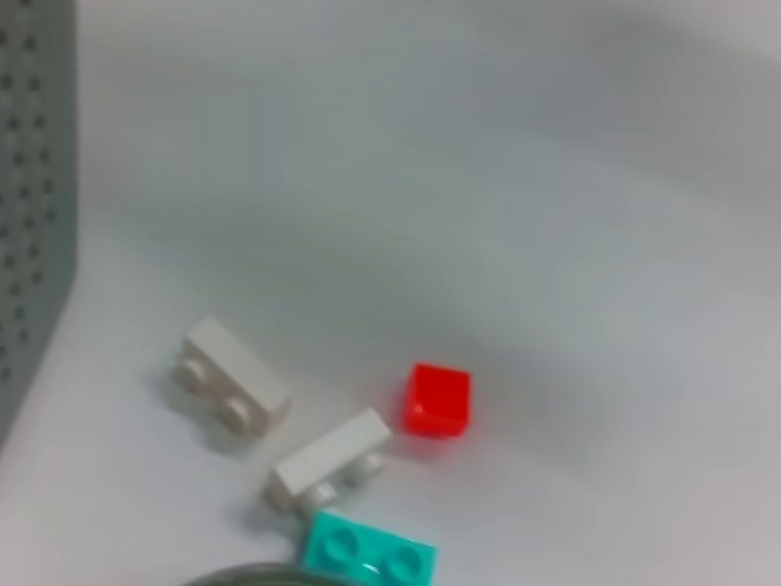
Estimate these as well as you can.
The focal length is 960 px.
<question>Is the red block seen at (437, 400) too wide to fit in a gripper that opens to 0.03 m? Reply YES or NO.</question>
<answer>NO</answer>
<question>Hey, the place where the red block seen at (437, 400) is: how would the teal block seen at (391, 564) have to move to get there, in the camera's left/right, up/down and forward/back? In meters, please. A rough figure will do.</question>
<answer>0.01 to the right, 0.04 up, 0.02 forward</answer>
